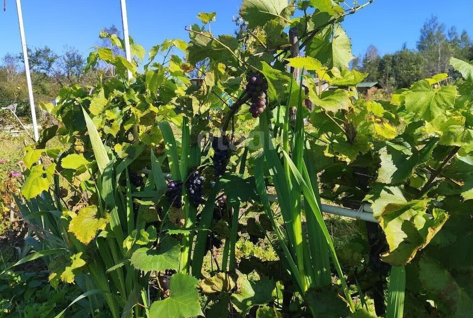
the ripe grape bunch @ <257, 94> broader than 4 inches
nope
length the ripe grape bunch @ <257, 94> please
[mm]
137 millimetres
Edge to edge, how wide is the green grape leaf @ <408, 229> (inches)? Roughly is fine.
6 inches
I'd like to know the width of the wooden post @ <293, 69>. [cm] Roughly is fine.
3 centimetres
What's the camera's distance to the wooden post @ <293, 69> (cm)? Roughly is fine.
155 centimetres
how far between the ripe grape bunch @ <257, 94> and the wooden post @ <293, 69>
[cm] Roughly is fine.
17 centimetres
